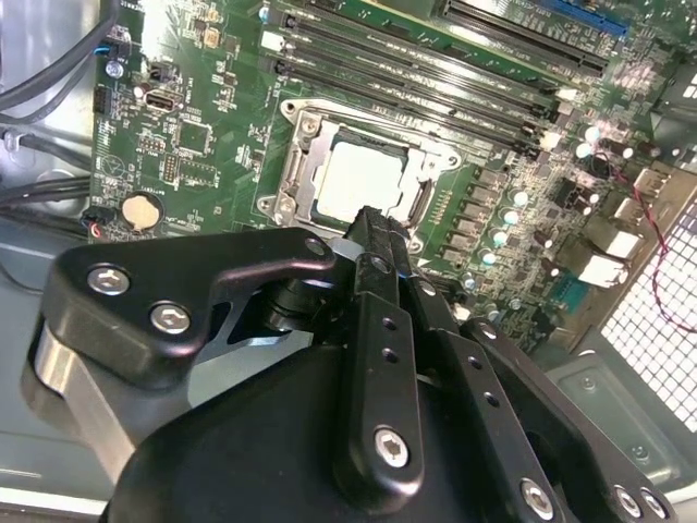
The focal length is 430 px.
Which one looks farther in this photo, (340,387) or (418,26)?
(418,26)

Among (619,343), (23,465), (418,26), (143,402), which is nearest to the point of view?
(143,402)

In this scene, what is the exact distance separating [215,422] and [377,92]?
0.197 metres

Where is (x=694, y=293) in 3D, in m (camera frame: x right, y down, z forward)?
(0.170, 0.017, 0.208)

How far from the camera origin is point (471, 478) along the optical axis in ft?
0.233

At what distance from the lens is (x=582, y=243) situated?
25.7 centimetres

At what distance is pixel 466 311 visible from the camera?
0.892 ft

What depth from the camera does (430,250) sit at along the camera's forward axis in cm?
26.8

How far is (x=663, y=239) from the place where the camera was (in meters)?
0.231

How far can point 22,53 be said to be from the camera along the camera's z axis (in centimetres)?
22.0

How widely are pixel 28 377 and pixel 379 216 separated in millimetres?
117

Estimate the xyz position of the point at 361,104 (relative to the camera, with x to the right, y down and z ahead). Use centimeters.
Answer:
(0.8, -8.1, 22.4)

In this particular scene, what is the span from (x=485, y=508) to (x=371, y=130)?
19.6cm

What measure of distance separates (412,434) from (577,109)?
0.229 metres

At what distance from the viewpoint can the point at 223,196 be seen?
0.809ft

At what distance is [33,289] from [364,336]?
21.7 centimetres

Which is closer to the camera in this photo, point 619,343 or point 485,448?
point 485,448

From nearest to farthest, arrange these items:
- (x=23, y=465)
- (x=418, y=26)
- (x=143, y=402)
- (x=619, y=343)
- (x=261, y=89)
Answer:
(x=143, y=402) < (x=23, y=465) < (x=418, y=26) < (x=261, y=89) < (x=619, y=343)

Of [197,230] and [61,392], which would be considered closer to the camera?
[61,392]

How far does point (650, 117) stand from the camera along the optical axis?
0.236 m

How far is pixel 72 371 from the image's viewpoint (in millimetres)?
69

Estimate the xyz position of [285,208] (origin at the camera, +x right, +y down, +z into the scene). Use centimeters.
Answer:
(-3.4, -2.9, 24.6)

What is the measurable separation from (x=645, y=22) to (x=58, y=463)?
31.0 centimetres
